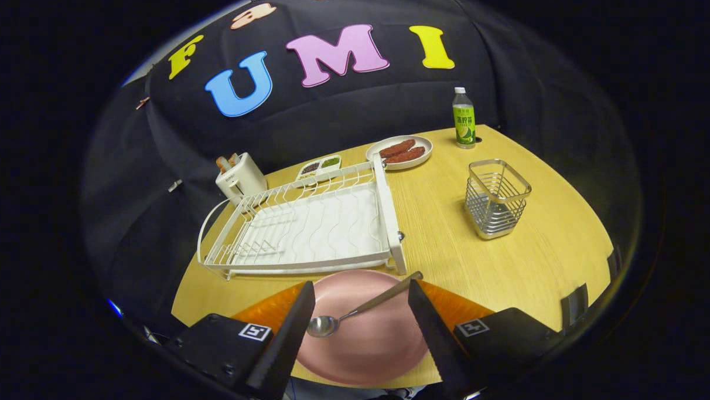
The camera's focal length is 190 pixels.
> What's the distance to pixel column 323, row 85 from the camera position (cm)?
Roughly 61.0 cm.
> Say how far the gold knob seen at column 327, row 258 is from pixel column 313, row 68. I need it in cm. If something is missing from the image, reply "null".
null
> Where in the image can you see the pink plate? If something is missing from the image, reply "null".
column 369, row 346
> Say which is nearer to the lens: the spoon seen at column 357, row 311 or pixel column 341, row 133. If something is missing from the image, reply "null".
The closer one is the spoon seen at column 357, row 311.
